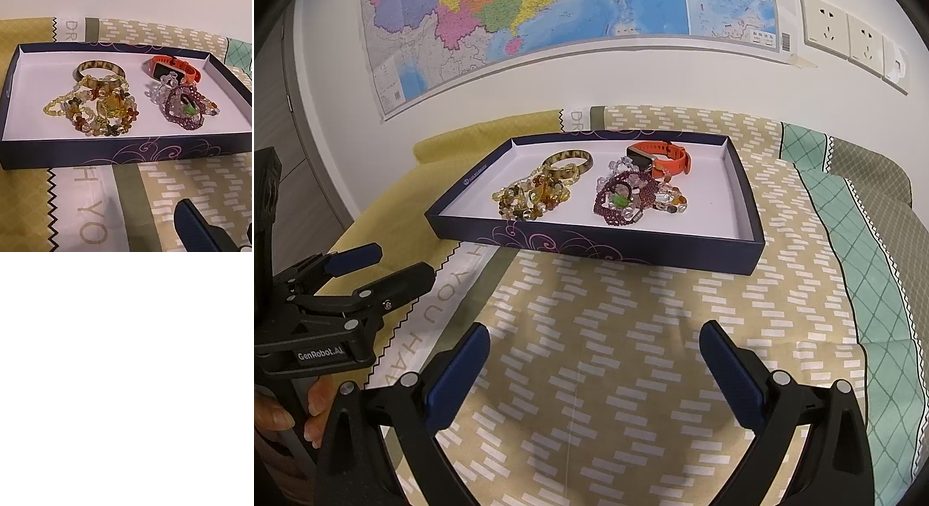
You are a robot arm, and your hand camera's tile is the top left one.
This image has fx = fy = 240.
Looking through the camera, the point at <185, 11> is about 40.8 centimetres away.
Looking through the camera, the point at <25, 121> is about 21.1 centimetres away.
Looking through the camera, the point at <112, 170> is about 19.1 centimetres away.
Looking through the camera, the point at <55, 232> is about 14.0 centimetres away.
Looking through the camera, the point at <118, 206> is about 16.7 centimetres away.
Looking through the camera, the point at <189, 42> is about 42.3 centimetres away.
